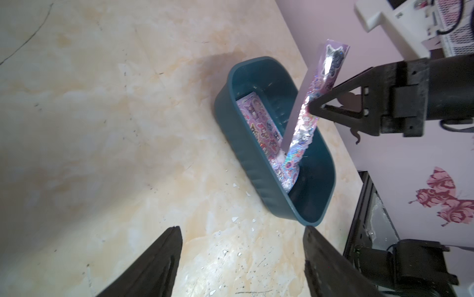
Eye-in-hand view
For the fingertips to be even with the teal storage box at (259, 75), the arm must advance 0.268 meters.
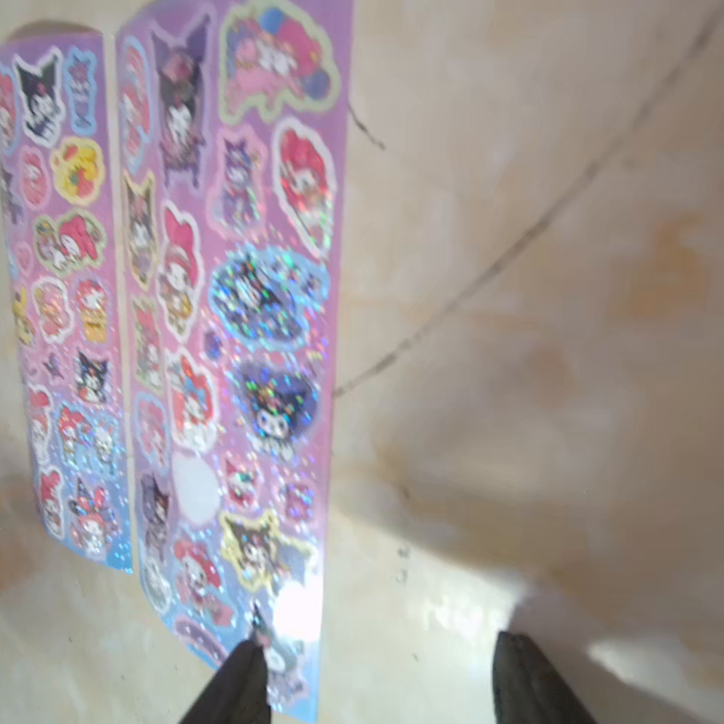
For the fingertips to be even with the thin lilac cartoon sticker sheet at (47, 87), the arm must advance 0.116 meters.
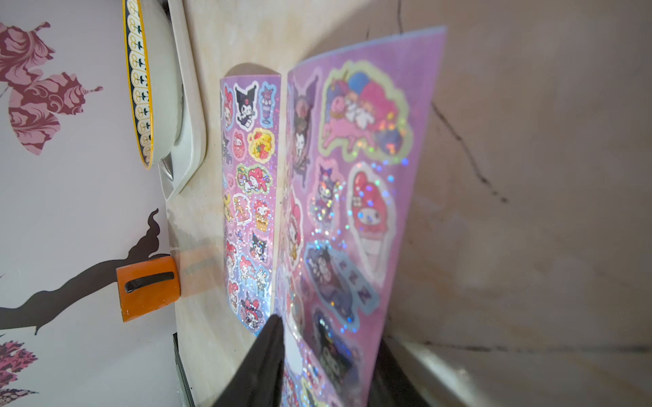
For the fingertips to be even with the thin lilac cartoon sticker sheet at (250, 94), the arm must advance 0.078 meters.
